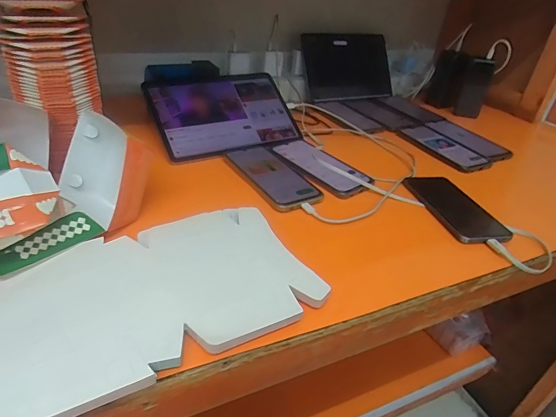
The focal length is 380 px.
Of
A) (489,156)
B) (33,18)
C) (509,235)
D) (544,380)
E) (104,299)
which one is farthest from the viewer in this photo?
(544,380)

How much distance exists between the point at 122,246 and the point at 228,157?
250mm

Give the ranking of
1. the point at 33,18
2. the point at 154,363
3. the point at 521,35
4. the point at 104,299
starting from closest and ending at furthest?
1. the point at 154,363
2. the point at 104,299
3. the point at 33,18
4. the point at 521,35

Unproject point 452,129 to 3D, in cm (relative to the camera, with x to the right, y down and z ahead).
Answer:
(35.1, -16.0, 79.4)

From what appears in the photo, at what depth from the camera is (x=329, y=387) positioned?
105.6cm

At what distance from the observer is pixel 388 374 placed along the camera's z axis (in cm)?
111.0

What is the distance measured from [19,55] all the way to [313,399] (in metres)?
0.988

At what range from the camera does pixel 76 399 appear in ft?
0.882

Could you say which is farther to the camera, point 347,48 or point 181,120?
point 347,48

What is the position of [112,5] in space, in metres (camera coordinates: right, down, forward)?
(-0.321, -0.393, 0.728)

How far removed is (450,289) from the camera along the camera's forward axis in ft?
1.435

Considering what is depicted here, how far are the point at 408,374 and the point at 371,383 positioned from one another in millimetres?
115

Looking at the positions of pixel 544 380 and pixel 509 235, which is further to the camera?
pixel 544 380

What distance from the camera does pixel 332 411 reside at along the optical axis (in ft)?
3.390

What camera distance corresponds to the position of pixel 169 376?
11.92 inches

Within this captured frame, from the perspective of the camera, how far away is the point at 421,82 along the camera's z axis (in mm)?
972

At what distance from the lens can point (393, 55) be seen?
1020 mm

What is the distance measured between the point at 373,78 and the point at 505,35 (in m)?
0.285

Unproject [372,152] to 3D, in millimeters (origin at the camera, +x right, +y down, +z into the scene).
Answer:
(173, -104, 720)

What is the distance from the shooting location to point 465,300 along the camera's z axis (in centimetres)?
46.4

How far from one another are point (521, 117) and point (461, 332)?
588 millimetres

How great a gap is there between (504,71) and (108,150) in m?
0.903
